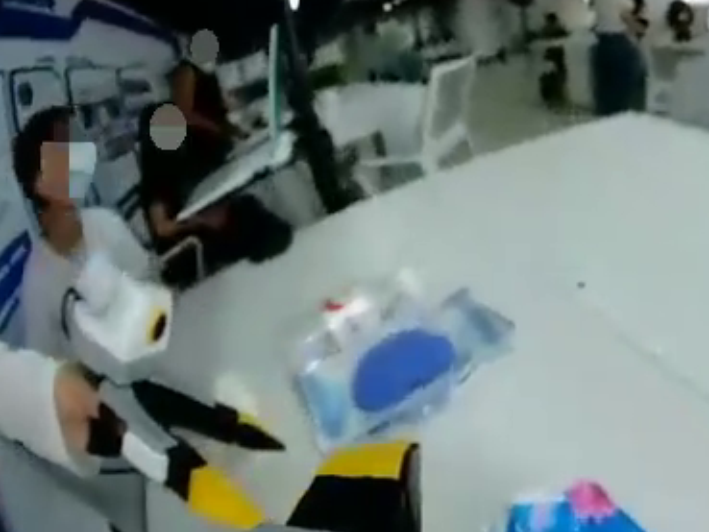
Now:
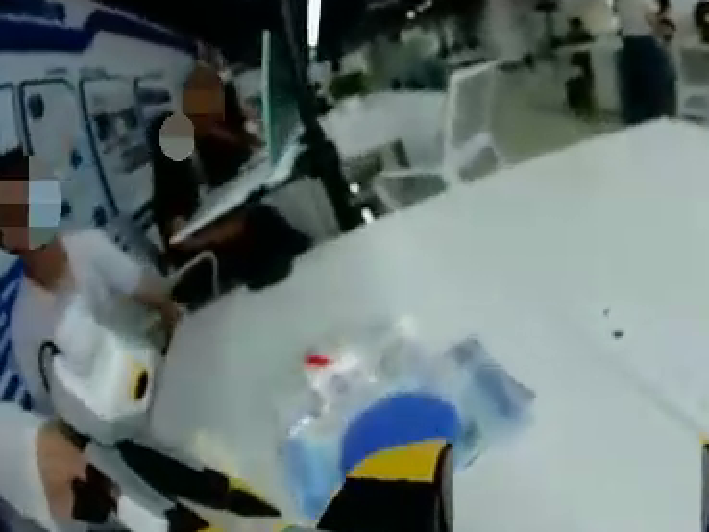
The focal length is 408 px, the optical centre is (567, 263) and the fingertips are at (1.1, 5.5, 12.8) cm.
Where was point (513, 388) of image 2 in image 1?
[498, 321]
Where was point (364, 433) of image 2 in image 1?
[372, 366]
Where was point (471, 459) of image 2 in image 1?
[464, 377]
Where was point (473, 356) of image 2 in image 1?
[465, 301]
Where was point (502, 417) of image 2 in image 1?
[488, 344]
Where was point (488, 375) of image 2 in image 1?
[478, 314]
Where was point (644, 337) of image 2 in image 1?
[612, 292]
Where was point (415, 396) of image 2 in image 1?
[417, 333]
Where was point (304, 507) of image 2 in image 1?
[321, 429]
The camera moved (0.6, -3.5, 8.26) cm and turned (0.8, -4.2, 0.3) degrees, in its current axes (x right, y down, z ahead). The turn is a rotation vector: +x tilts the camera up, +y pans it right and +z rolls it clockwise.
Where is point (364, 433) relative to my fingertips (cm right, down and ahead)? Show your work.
Same point in image 1: (372, 366)
Lens distortion: too large to triangulate
Depth by eye ≈ 27.9 cm
Right of the camera ≈ -16.4 cm
Down from the camera ≈ 13.7 cm
Offset = (right, down, depth) − fingertips = (-16.4, 13.7, 27.9) − (1.1, 5.5, 12.8) = (-17.5, 8.2, 15.1) cm
Is that point where the fingertips would close? no
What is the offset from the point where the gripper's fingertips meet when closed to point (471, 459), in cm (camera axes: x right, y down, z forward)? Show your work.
Same point in image 1: (464, 377)
Lens distortion: too large to triangulate
Depth by eye ≈ 25.6 cm
Right of the camera ≈ -6.7 cm
Down from the camera ≈ 13.7 cm
Offset = (right, down, depth) − fingertips = (-6.7, 13.7, 25.6) − (1.1, 5.5, 12.8) = (-7.8, 8.2, 12.8) cm
Is that point where the fingertips would close? no
